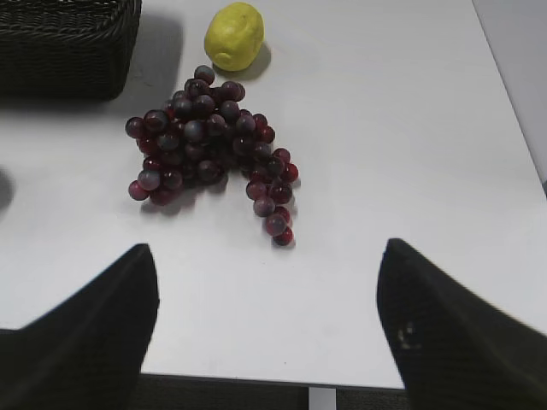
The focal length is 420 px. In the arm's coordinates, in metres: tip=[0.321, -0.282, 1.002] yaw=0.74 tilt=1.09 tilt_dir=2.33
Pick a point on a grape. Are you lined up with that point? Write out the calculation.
Grape: at (210, 145)
Spot straight below the gripper: below the picture
Offset right in the picture ≈ -0.059 m
Offset up in the picture ≈ 0.232 m
Picture right, in the arm's axes = (cos(yaw), sin(yaw)) = (cos(0.74), sin(0.74)) = (0.738, 0.674)
Picture up, in the arm's axes = (-sin(yaw), cos(yaw)) = (-0.674, 0.738)
Move = offset right × picture right + offset up × picture up = -0.059 × (0.738, 0.674) + 0.232 × (-0.674, 0.738) = (-0.200, 0.131) m
Target = tip + move = (0.321, -0.282) + (-0.200, 0.131) = (0.121, -0.151) m
Distance to move = √((-0.200)² + 0.131²) = 0.239 m
Lined up (within 0.02 m)? 0.239 ≥ 0.02, so no
